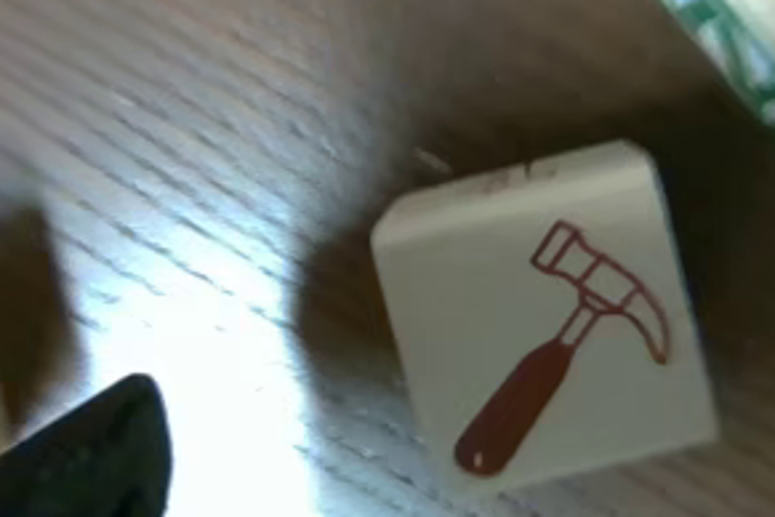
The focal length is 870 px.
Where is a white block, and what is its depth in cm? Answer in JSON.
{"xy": [528, 259], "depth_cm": 8.9}
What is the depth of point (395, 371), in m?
0.12
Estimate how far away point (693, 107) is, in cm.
11.6
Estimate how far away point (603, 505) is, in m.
0.12
